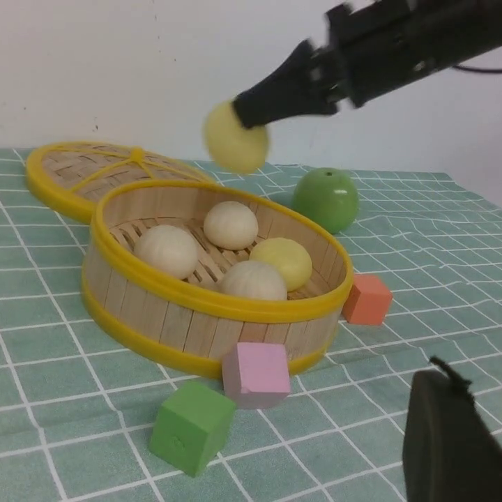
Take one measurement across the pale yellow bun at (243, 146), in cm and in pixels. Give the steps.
Physical size ~ 6.0 cm
Endpoints: (206, 119), (264, 162)
Size in the image = sqrt((264 - 206)**2 + (162 - 119)**2) = 72 px
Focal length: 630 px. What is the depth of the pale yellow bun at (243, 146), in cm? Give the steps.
Distance = focal length * physical size / size in the image = 630 * 6.0 / 72 = 52.5 cm
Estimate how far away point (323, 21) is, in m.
0.866
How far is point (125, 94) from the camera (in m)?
0.770
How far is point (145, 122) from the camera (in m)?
0.804
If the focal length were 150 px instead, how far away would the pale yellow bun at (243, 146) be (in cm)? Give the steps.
Distance = focal length * physical size / size in the image = 150 * 6.0 / 72 = 12.5 cm
